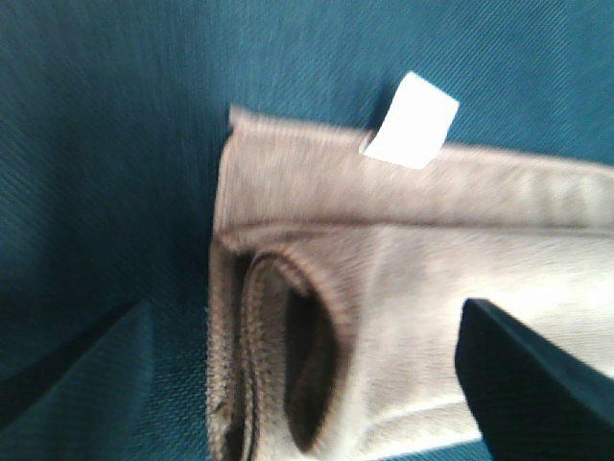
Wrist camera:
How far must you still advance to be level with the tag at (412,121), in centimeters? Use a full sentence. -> The fingertips would draw even with the tag at (412,121) after a forward move of 8.6 centimeters.
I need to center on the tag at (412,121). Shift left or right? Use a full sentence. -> The lateral correction needed for the tag at (412,121) is to the right.
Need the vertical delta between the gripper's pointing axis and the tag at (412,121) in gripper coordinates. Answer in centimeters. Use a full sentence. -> In tool coordinates, the vertical delta from the gripper's pointing axis to the tag at (412,121) is 3.8 centimeters up.
